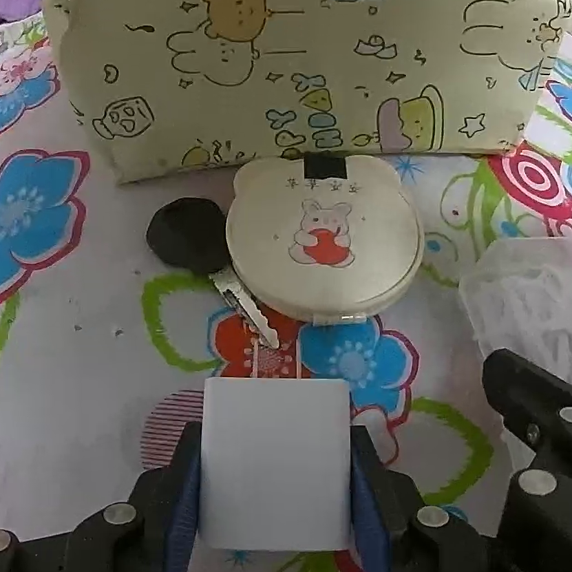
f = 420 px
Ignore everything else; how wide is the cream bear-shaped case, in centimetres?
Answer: approx. 7.3 centimeters
